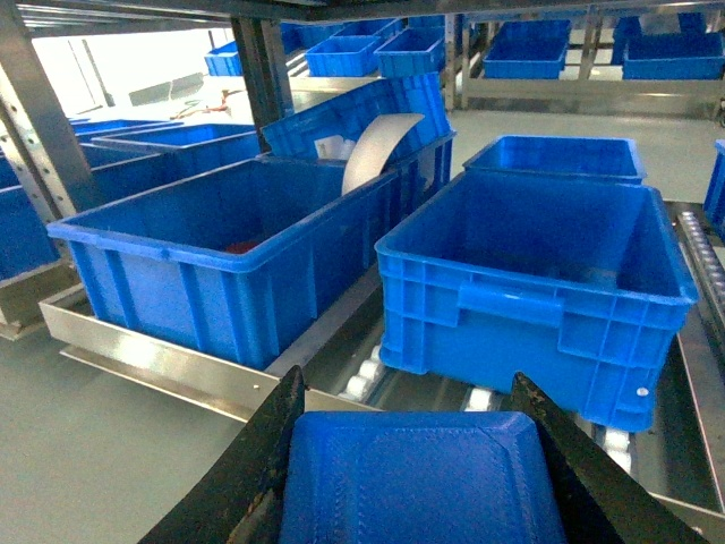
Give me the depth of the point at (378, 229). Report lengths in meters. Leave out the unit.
0.866
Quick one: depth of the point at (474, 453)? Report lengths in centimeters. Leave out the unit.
7.5
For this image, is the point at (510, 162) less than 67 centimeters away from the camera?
no
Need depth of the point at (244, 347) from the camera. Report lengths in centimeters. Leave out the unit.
57.1
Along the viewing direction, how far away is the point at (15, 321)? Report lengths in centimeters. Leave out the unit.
82.8
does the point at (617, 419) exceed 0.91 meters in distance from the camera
no
